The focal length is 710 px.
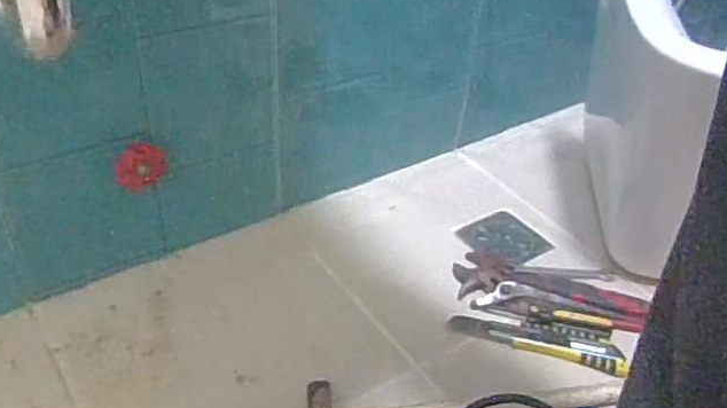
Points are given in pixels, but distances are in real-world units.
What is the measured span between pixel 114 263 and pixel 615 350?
57.5cm

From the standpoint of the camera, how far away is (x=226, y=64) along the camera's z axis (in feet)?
2.63

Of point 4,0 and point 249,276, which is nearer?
point 4,0

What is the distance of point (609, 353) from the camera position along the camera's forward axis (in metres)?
0.76

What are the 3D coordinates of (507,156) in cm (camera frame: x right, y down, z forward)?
(22.4, -7.4, 108.6)

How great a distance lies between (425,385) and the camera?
0.74m

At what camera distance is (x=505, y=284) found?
82.7 centimetres

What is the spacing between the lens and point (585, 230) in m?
0.95

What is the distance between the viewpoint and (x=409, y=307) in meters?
0.81

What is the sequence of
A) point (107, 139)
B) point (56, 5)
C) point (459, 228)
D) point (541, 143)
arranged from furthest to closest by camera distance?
point (541, 143) → point (459, 228) → point (107, 139) → point (56, 5)

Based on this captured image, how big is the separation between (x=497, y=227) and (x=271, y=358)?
36.8 centimetres

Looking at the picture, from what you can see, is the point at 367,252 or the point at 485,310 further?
the point at 367,252

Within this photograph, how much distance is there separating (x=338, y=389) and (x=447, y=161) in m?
0.45

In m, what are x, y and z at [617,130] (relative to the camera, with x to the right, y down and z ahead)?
(0.388, -0.113, 1.058)

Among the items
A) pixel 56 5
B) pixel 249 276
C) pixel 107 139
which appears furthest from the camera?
pixel 249 276

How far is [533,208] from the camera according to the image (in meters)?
0.99

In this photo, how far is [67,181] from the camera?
0.76 metres

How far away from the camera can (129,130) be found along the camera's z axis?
30.13 inches

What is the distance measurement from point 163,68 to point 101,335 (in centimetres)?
29.1

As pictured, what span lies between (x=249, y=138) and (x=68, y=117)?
21.6 centimetres

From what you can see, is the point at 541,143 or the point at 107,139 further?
the point at 541,143

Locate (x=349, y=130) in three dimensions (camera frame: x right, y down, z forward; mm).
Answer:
(-19, -101, 967)

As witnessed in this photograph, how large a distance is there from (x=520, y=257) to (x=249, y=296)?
34.4cm
